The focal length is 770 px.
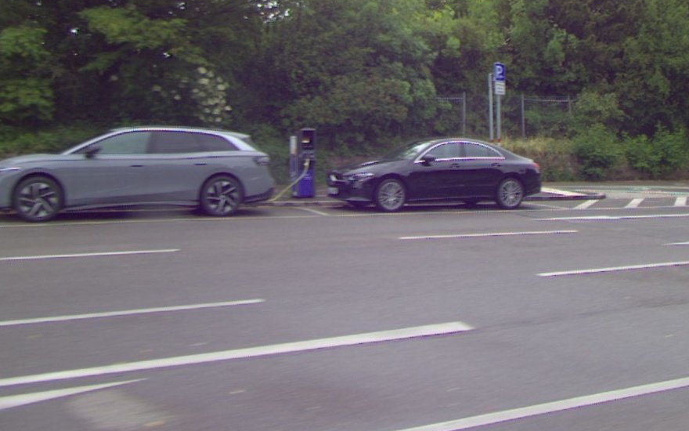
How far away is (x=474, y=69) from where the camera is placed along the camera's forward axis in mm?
26290

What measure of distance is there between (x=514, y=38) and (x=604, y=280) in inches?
827

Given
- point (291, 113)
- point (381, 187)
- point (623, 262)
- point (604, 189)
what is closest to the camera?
point (623, 262)

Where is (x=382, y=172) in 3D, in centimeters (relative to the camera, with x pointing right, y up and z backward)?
(75, 80, -1497)

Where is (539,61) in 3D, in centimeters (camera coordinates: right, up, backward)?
(719, 544, -2775)

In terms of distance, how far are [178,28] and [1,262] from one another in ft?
42.6

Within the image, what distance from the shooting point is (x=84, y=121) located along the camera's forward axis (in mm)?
20908

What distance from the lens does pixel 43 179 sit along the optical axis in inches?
502

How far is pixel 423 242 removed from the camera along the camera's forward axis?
32.5 feet

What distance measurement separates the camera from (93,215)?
12.6 m

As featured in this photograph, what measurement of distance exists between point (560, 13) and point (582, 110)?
3877 mm

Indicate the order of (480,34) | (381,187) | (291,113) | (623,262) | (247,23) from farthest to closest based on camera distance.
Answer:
(480,34) → (247,23) → (291,113) → (381,187) → (623,262)

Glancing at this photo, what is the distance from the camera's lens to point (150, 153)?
13237 mm

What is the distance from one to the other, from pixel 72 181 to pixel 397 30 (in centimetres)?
1201

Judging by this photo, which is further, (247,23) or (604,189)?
(247,23)

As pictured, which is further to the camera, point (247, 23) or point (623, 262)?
point (247, 23)

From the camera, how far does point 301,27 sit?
75.1 feet

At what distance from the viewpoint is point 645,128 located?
28664 millimetres

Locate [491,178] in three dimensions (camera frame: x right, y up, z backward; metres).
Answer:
(3.04, 0.74, -15.82)

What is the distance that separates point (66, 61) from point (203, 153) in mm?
9584

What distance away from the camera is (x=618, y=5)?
26.6 meters

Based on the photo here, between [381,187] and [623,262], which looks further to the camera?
[381,187]

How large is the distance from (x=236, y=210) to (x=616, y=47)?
18.9m
